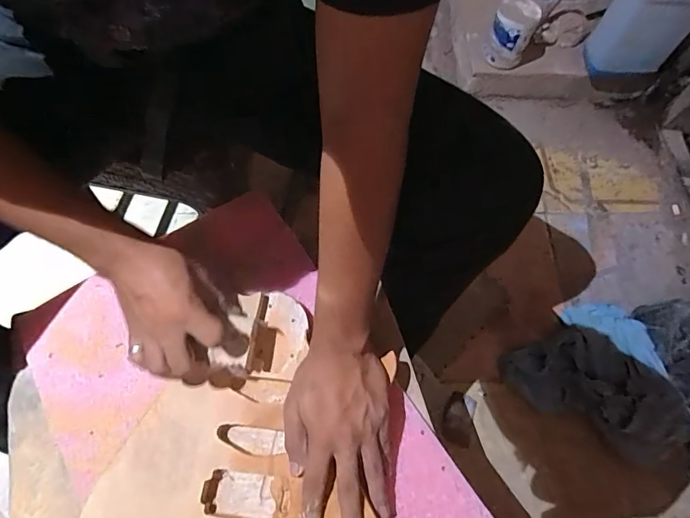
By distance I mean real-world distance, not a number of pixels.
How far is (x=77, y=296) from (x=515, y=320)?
83.0 centimetres

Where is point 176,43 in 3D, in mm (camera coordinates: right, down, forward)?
(-154, -198, 387)

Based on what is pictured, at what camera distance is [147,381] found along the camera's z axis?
49.1 cm

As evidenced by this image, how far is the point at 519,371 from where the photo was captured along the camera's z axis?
3.016 ft

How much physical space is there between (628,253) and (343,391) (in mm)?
931

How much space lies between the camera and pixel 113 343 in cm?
50.8

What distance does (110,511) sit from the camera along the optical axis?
1.356 feet

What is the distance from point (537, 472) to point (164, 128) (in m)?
0.882

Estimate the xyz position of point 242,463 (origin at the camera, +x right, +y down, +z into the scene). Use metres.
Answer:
(-0.101, 0.200, 0.430)

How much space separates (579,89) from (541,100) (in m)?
0.095

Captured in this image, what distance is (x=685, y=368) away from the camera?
2.647ft

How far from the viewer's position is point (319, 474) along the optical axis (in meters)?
0.405

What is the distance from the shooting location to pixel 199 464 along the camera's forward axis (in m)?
0.425

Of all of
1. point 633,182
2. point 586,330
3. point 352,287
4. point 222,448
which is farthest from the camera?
point 633,182

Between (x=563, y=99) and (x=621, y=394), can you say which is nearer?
(x=621, y=394)

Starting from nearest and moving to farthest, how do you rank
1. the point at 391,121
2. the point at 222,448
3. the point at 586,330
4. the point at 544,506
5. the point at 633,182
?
the point at 391,121
the point at 222,448
the point at 544,506
the point at 586,330
the point at 633,182

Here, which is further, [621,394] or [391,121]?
[621,394]

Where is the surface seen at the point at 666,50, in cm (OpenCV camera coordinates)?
(74.5, -48.4, 97.2)

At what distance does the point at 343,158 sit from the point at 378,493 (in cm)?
32.2

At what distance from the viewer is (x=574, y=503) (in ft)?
2.682

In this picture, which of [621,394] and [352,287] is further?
[621,394]

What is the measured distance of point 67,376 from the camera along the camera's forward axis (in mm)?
494

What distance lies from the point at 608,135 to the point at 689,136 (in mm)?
197
